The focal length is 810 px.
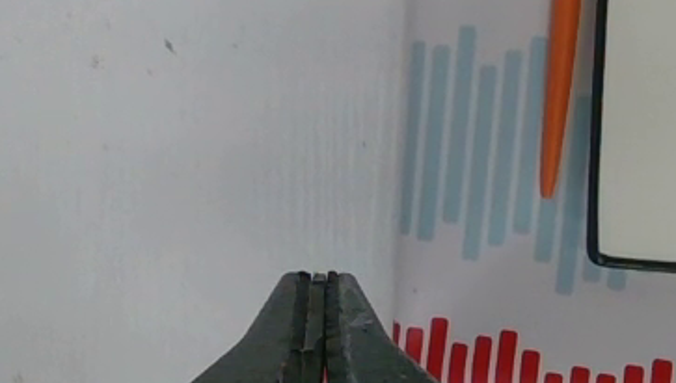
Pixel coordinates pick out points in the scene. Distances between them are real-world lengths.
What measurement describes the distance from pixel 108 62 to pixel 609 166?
20.1cm

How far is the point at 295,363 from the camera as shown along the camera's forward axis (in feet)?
0.32

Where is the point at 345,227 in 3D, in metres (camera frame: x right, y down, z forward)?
(0.003, 0.014, 0.302)

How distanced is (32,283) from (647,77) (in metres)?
0.26

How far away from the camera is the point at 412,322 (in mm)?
290

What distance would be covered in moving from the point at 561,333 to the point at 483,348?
1.07 inches

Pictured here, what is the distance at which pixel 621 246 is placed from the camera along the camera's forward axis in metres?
0.25

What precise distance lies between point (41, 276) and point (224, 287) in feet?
0.29

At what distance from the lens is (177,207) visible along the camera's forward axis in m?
0.33

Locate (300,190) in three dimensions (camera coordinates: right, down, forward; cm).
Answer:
(-1.4, 0.0, 30.7)

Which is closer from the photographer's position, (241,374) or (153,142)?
(241,374)

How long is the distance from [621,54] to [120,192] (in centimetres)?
20.1

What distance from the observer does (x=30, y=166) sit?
0.35 metres

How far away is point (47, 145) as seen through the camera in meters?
0.34

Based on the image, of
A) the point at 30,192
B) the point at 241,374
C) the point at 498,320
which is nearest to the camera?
the point at 241,374

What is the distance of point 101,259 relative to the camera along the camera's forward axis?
339 millimetres

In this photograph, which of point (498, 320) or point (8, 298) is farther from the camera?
point (8, 298)

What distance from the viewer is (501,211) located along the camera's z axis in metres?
0.28

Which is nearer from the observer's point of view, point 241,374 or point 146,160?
point 241,374

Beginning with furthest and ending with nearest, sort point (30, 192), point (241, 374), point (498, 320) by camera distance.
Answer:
point (30, 192) → point (498, 320) → point (241, 374)

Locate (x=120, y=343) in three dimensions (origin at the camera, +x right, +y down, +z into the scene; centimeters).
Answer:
(-9.2, 6.4, 33.9)

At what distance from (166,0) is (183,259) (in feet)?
0.34

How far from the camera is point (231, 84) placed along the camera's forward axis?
314 millimetres
